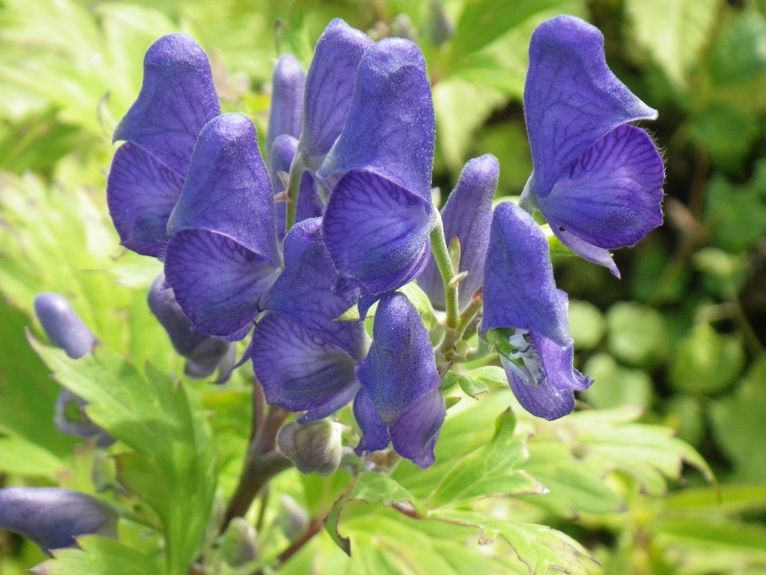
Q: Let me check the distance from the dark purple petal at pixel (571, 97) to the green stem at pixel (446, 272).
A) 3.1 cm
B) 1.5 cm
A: A
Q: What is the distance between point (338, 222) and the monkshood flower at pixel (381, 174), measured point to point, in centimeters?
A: 0.9 cm
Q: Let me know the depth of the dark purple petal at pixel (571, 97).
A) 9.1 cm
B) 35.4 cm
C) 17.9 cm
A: C
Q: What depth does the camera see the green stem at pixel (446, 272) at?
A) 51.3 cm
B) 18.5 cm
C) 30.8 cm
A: B
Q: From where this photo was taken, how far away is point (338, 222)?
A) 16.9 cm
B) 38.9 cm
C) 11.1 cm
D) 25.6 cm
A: A
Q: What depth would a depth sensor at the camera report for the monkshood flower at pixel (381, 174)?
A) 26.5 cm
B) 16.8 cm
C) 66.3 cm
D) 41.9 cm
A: B
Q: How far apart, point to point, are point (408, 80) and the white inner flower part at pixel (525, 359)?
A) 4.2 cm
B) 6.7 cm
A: A
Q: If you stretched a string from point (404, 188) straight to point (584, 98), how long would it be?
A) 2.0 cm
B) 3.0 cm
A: B
